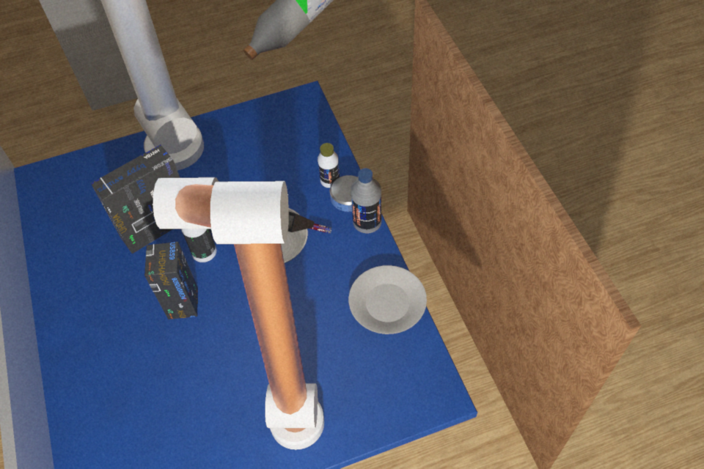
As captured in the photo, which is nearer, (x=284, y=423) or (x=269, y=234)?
(x=269, y=234)

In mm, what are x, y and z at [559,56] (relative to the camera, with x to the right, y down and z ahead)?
(841, -720, 2970)

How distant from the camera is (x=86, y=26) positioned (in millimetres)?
2599

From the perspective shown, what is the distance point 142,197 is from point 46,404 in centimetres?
45.3

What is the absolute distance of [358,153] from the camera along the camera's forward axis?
2730 mm

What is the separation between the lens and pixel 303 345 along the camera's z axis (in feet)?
4.90

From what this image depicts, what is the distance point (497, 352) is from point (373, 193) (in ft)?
2.58

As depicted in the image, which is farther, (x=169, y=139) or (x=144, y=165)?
(x=169, y=139)

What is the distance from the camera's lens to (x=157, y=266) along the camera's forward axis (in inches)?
55.01

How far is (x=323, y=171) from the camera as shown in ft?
5.47

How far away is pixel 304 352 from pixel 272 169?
486 millimetres

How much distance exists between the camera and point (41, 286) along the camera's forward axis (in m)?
1.60

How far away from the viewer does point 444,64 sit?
177.1 cm

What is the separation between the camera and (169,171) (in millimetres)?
1532

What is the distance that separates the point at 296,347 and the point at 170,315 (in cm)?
46.8

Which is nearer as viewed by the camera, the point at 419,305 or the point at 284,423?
the point at 284,423

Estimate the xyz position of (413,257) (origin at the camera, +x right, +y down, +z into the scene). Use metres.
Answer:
(0.208, 0.078, 2.468)

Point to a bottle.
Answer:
(366, 202)
